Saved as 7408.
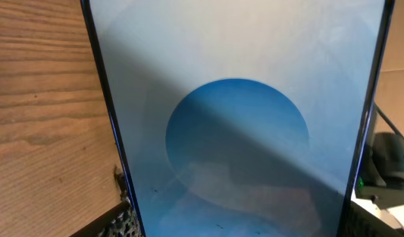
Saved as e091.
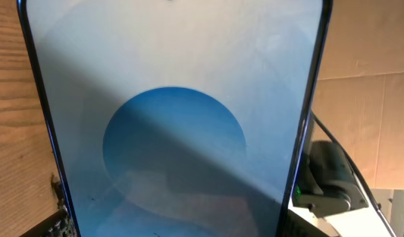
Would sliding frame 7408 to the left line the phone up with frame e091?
yes
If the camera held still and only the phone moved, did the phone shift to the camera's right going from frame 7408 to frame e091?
no
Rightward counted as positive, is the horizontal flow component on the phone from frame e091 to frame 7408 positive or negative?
positive
